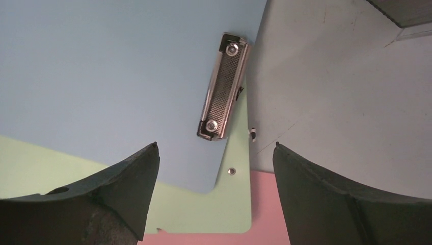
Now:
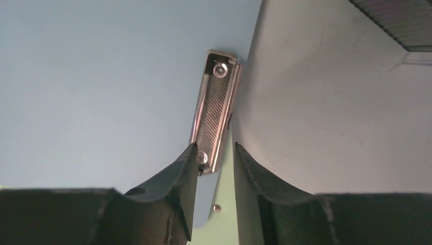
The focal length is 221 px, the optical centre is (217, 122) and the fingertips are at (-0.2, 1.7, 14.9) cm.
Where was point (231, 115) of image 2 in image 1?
[240, 88]
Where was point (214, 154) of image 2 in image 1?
[223, 123]
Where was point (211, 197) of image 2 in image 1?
[220, 162]
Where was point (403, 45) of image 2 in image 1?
[395, 21]
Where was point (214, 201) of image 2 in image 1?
[223, 165]
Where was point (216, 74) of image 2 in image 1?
[228, 52]
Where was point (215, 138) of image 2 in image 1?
[225, 108]
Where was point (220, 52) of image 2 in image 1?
[232, 34]
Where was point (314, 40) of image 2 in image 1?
[317, 21]
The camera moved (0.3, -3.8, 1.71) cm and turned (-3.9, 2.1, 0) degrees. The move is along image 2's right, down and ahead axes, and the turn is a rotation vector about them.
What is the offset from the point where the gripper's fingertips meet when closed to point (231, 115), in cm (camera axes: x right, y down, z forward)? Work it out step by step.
Same point in image 1: (240, 88)
Lens distortion: small
Without the rotation = (240, 88) rotated by (3.9, -2.1, 0) degrees = (232, 73)
Shift in y = 73 − 115 = -42 px
Pixels from centre = 73 − 122 = -49 px
Depth = (focal length × move down − pixels from centre × move ahead) ÷ shift = (221 × (-3.8) − (-49) × 1.71) ÷ (-42) = (-839.8 − (-83.79)) ÷ (-42) = -756.01 ÷ (-42) = 18.0 cm
Right of the camera = (x − centre x) × depth ÷ focal length = (231 − 217) × 18.0 ÷ 221 = 1.1 cm
Down from the camera = (y − centre y) × depth ÷ focal length = (115 − 122) × 18.0 ÷ 221 = -0.6 cm
Offset = (right, down, depth) − fingertips = (1.1, -0.6, 18.0) − (-0.2, 1.7, 14.9) = (1.3, -2.3, 3.1) cm
Between the fingers? no
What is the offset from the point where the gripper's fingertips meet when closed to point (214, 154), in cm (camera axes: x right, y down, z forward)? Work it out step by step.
Same point in image 1: (223, 123)
Lens distortion: small
Without the rotation = (223, 123) rotated by (3.9, -2.1, 0) degrees = (215, 108)
Shift in y = 108 − 154 = -46 px
Pixels from centre = 108 − 122 = -14 px
Depth = (focal length × move down − pixels from centre × move ahead) ÷ shift = (221 × (-3.8) − (-14) × 1.71) ÷ (-46) = (-839.8 − (-23.94)) ÷ (-46) = -815.86 ÷ (-46) = 17.7 cm
Right of the camera = (x − centre x) × depth ÷ focal length = (214 − 217) × 17.7 ÷ 221 = -0.2 cm
Down from the camera = (y − centre y) × depth ÷ focal length = (154 − 122) × 17.7 ÷ 221 = 2.6 cm
Offset = (right, down, depth) − fingertips = (-0.2, 2.6, 17.7) − (-0.2, 1.7, 14.9) = (0.0, 0.9, 2.8) cm
Between the fingers? no
